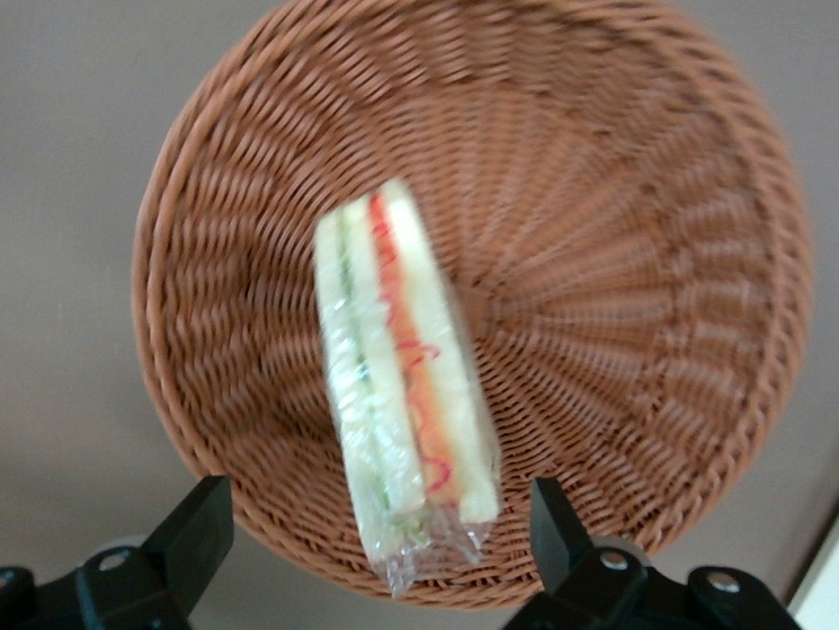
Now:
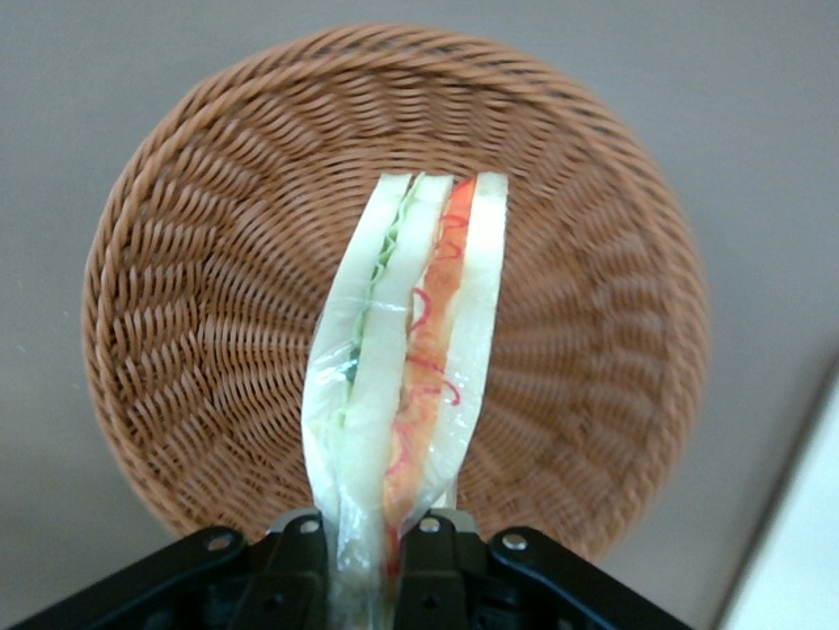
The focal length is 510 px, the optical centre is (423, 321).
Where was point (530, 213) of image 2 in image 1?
[608, 175]
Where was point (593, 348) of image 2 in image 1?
[669, 321]
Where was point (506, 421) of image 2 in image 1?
[572, 396]
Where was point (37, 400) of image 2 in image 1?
[75, 363]
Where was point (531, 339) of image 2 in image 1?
[604, 310]
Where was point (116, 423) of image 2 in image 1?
[165, 384]
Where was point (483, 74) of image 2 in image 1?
[583, 7]
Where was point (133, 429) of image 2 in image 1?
[182, 393]
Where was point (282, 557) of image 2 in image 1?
on the gripper
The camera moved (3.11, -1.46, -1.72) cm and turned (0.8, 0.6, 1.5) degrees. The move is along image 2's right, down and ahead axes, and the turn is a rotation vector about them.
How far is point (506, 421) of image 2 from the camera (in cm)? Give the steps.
In image 1: (572, 396)
Lens distortion: small
Without the rotation = (572, 396) rotated by (-0.8, -0.6, -1.5) degrees = (569, 399)
Disparity in x = 569 - 506 = 63 px
Pixels from centre = 569 - 423 = 146 px
Depth = (focal length × move right - pixels from centre × move ahead) / disparity = (510 × 3.11 - 146 × (-1.72)) / 63 = (1586.1 - (-251.12)) / 63 = 1837.22 / 63 = 29.2 cm
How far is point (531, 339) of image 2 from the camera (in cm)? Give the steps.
In image 1: (604, 310)
Lens distortion: small
Without the rotation = (604, 310) rotated by (-0.8, -0.6, -1.5) degrees = (598, 313)
Disparity in x = 598 - 531 = 67 px
Pixels from centre = 598 - 423 = 175 px
Depth = (focal length × move right - pixels from centre × move ahead) / disparity = (510 × 3.11 - 175 × (-1.72)) / 67 = (1586.1 - (-301)) / 67 = 1887.1 / 67 = 28.2 cm
